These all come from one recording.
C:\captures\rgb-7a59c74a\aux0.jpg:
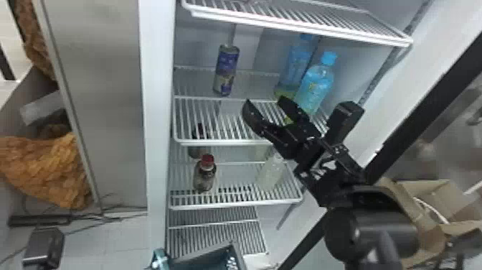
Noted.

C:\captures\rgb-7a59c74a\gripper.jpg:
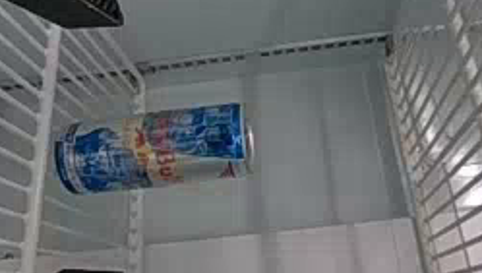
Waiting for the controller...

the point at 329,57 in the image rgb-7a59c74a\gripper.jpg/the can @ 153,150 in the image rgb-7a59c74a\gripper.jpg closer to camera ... The can @ 153,150 in the image rgb-7a59c74a\gripper.jpg.
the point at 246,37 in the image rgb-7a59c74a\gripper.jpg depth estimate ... 437mm.
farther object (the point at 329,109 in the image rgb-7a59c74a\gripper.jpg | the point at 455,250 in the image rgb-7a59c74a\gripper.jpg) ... The point at 329,109 in the image rgb-7a59c74a\gripper.jpg.
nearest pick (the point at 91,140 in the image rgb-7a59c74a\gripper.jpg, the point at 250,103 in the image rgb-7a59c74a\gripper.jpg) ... The point at 91,140 in the image rgb-7a59c74a\gripper.jpg.
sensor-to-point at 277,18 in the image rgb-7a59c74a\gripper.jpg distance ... 411mm.
